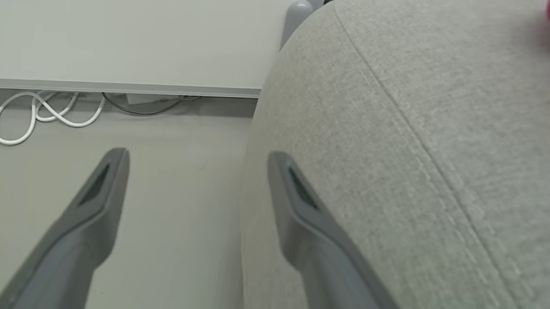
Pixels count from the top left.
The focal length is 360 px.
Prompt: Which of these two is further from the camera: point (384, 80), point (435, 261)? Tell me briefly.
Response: Point (384, 80), I'd say.

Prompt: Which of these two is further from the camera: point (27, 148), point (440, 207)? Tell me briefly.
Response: Point (27, 148), I'd say.

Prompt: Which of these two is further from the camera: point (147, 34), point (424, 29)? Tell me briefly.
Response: Point (147, 34), I'd say.

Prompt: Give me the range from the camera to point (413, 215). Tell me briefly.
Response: 5.4in, roughly.

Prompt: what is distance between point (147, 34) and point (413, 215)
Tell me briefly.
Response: 20.4in

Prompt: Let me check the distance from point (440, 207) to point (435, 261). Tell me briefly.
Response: I get 0.8in.

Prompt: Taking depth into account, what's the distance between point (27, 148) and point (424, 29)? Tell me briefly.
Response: I get 23.4in.

